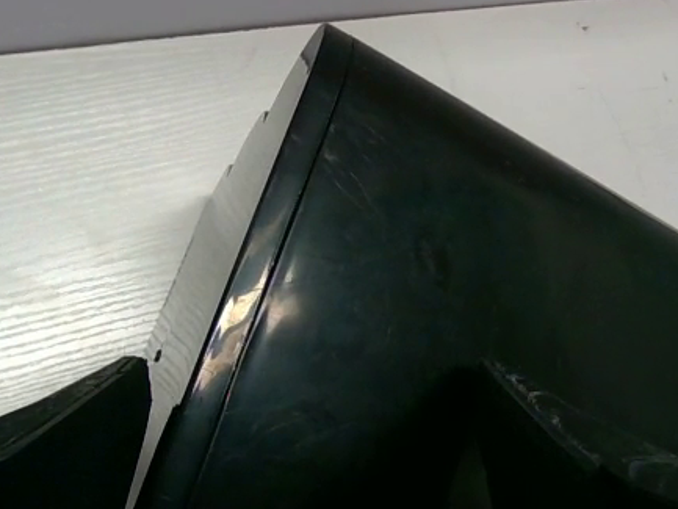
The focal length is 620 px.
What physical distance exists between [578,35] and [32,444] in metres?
0.459

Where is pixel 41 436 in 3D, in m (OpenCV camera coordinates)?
(-0.046, 0.028, 0.092)

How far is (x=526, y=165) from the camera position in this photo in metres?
0.166

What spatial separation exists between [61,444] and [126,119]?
0.803ft

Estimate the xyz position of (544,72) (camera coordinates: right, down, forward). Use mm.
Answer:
(140, -123, 430)

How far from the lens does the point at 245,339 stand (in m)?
0.122

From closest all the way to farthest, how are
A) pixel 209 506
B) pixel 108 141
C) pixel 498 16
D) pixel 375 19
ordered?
1. pixel 209 506
2. pixel 108 141
3. pixel 375 19
4. pixel 498 16

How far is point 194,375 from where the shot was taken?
0.118m

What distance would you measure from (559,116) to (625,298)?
0.287 metres

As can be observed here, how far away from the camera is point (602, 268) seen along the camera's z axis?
169 millimetres

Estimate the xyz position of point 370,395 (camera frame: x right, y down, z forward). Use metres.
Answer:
(0.007, 0.030, 0.130)

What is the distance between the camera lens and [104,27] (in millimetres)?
309

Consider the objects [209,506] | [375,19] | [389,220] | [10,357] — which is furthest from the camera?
[375,19]

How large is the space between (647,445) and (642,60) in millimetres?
456

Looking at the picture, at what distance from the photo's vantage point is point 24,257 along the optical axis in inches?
11.16

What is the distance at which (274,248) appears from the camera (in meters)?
0.129

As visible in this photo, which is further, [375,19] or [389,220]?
[375,19]

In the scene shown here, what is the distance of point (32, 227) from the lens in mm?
287

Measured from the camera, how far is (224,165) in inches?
12.93

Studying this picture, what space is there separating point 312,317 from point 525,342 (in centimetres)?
5.7

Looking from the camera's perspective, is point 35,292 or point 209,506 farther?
point 35,292

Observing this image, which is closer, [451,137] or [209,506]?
[209,506]

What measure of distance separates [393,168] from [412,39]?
275 mm
